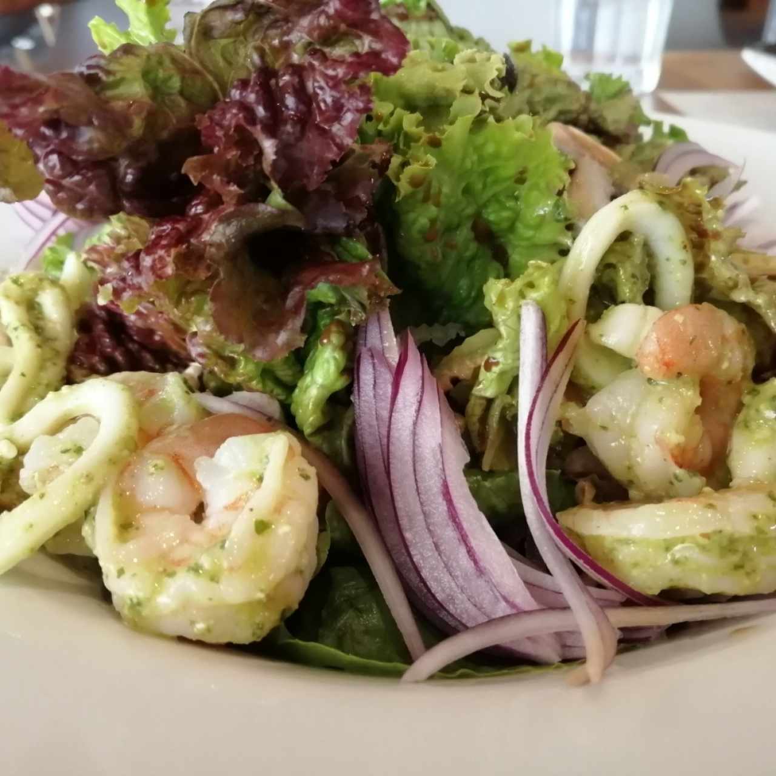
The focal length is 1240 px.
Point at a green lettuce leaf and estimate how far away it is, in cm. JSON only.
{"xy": [361, 633], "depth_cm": 20.6}
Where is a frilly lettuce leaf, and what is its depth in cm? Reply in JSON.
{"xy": [476, 212], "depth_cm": 22.8}
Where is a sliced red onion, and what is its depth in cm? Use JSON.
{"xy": [533, 473], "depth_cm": 20.4}
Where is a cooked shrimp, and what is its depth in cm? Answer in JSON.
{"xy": [210, 531], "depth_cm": 18.9}
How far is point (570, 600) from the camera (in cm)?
19.8
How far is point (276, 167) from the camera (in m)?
0.20
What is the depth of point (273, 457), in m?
0.19
